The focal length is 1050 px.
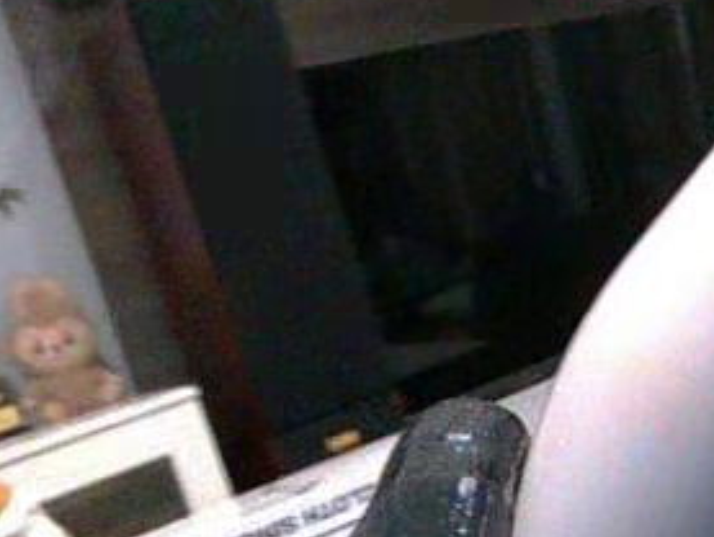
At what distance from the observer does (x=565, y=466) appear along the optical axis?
0.065 m

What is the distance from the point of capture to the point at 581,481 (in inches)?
2.49

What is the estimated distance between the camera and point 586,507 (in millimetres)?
63

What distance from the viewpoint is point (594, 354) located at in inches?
2.53

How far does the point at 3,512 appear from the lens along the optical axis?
752mm
